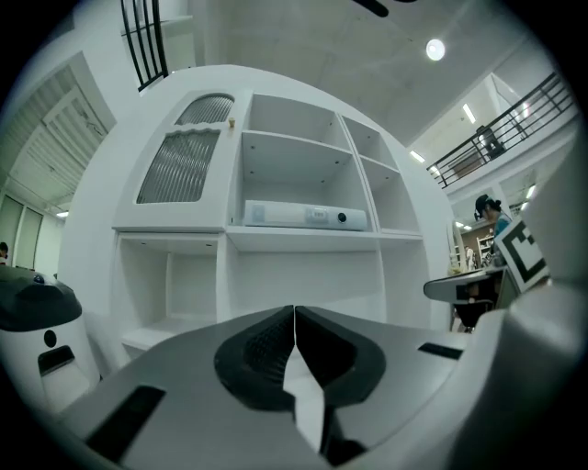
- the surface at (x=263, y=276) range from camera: 19.6 in
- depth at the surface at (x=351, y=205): 18.8 in
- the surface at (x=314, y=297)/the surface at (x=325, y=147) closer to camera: the surface at (x=325, y=147)
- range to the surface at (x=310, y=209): 12.8 in
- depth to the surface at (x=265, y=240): 13.5 in
